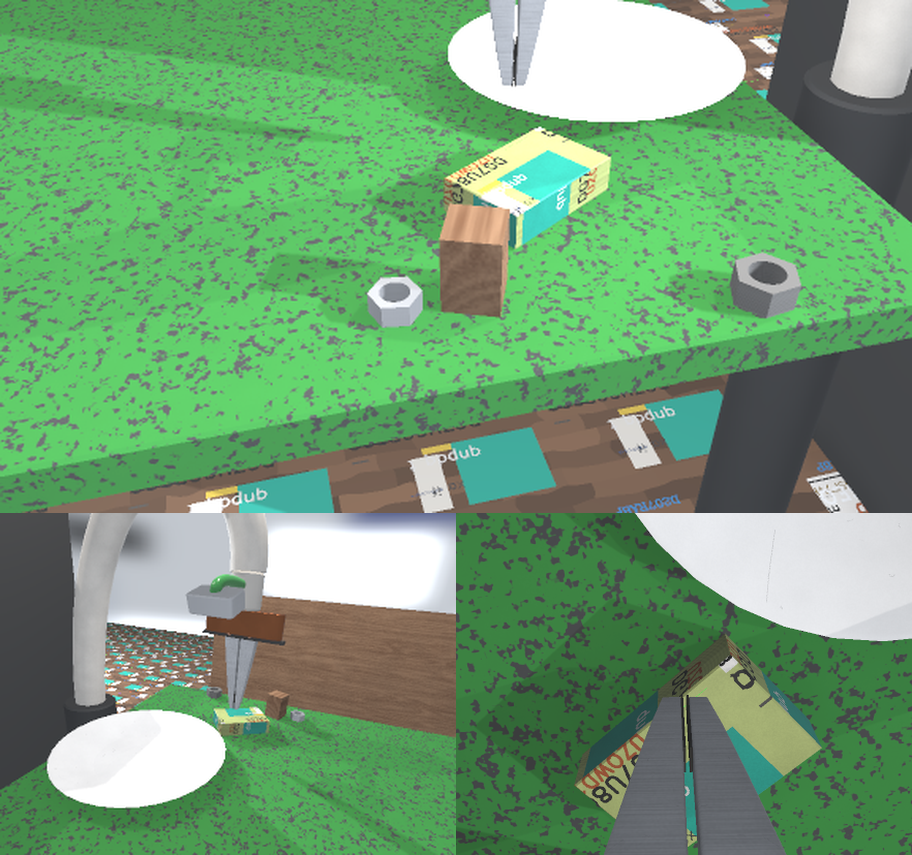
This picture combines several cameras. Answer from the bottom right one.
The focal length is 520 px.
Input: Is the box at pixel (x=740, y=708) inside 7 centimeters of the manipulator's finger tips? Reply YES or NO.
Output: YES
